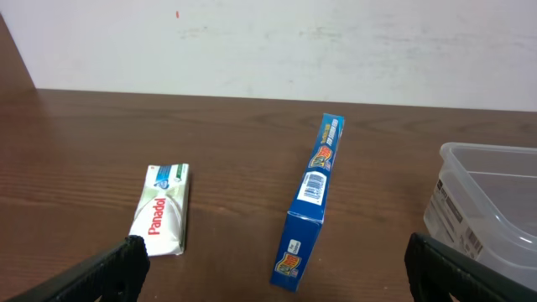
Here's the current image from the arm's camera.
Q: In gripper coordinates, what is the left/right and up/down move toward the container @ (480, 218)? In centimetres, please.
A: 17.4 cm right / 7.5 cm down
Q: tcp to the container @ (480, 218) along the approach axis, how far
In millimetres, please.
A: 105 mm
